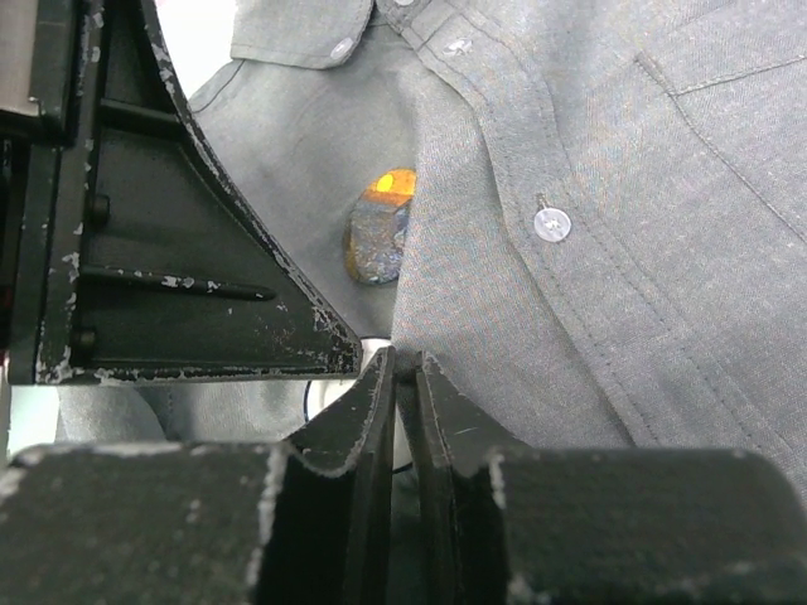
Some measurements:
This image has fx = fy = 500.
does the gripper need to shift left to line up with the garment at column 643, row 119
No.
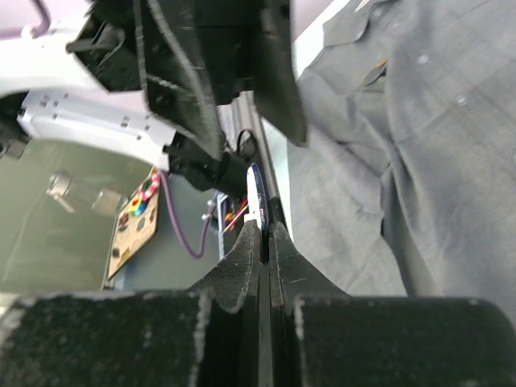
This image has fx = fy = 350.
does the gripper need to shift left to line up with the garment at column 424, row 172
No.
